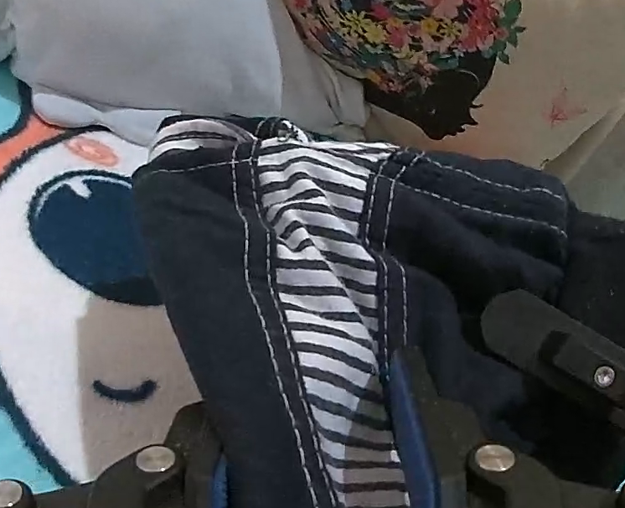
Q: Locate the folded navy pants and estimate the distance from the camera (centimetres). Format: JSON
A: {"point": [323, 333], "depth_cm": 12}
